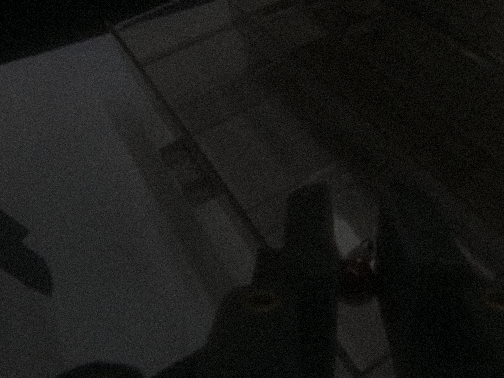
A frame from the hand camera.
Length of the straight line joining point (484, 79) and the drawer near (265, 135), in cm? 15.1 cm
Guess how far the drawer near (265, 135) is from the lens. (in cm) 27.2 cm
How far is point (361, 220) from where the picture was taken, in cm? 22.3 cm
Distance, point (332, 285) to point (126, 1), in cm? 38.8 cm
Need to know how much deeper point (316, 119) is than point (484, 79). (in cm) 14.1 cm
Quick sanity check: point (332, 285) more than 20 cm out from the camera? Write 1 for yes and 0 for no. 0
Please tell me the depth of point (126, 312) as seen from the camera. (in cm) 21.2 cm
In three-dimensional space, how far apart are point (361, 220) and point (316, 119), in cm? 7.6 cm
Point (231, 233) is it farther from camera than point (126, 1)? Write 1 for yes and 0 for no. 0
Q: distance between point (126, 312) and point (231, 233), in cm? 5.7 cm
